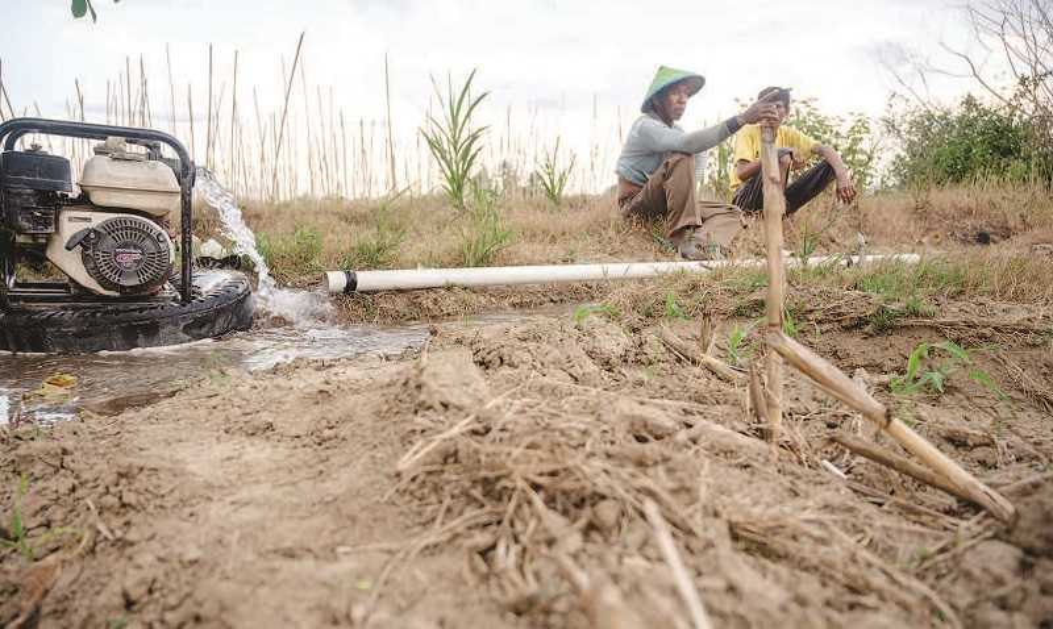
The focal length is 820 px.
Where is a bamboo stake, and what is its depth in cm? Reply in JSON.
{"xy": [774, 269], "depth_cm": 159.9}
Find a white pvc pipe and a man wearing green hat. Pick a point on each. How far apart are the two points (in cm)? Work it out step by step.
White pvc pipe: at (552, 275), depth: about 371.4 cm
Man wearing green hat: at (675, 166), depth: about 427.9 cm
Gap in the image plane: about 89.8 cm
Depth gap = 427.9 - 371.4 = 56.5 cm
Total distance = sqrt(gap in the image plane^2 + depth gap^2) = sqrt(89.8^2 + 56.5^2) = 106.1 cm
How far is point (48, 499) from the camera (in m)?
1.630
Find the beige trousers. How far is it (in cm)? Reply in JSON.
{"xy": [681, 204], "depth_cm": 428.5}
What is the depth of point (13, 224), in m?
2.733
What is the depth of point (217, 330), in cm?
306.8
